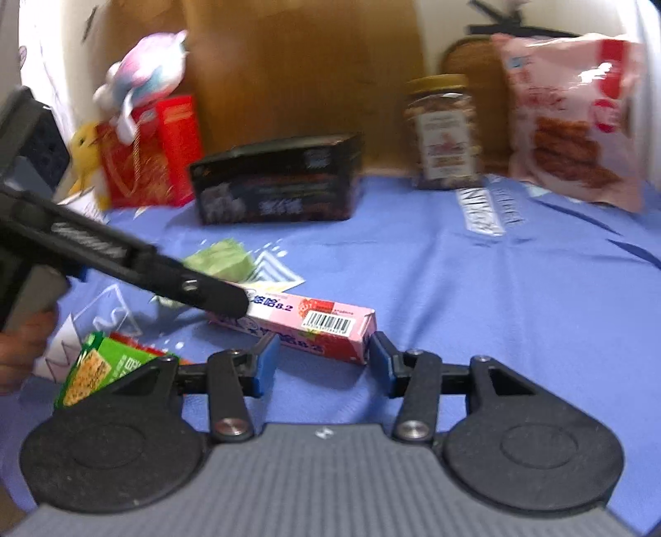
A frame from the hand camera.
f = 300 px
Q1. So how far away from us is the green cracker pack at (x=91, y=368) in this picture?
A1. approximately 13.3 cm

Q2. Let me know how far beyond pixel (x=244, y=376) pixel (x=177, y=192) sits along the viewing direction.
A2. approximately 39.3 cm

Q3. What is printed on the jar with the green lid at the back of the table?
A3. The jar's lid is not green but gold or yellow, and the jar has a white label with printed text.

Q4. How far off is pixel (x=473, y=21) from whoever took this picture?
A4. approximately 32.0 cm

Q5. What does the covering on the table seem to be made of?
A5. It seems to be made of fabric.

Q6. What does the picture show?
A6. A black and grey gripper faces a surface covered in blue cloth that holds snack packs, boxes, a jar and a plush toy, while a hand holds another black device at the left.

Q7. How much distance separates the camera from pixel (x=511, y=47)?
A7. approximately 29.1 cm

